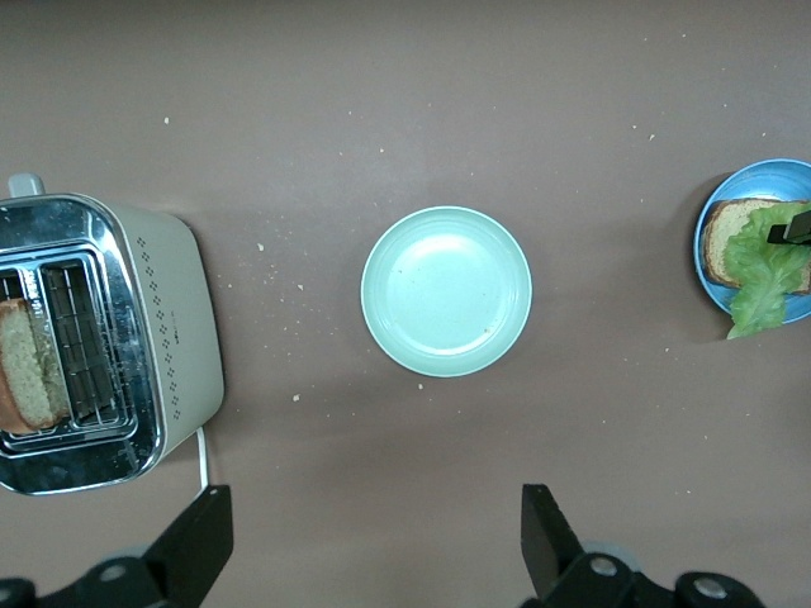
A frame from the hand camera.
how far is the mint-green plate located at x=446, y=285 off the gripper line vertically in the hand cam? 54 mm up
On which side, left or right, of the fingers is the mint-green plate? right
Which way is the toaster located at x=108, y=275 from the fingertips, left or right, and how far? 235 mm left
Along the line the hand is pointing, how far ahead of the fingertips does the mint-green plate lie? 431 mm
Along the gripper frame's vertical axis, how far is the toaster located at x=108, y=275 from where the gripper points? 69 mm up
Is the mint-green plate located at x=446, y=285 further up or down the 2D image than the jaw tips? up
